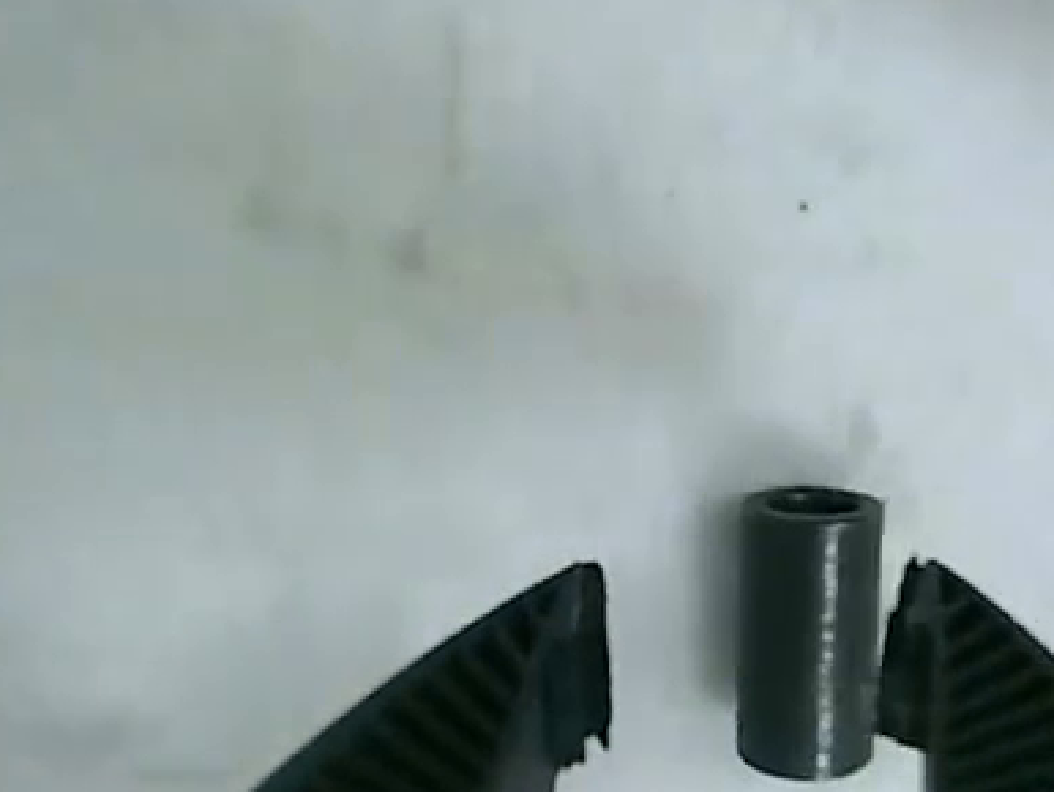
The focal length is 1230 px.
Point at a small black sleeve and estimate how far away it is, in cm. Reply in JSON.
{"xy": [809, 637], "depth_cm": 15.0}
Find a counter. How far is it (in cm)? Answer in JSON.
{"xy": [337, 206], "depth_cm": 15.9}
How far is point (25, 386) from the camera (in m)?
0.161
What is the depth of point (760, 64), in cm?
15.7
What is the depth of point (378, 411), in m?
0.163
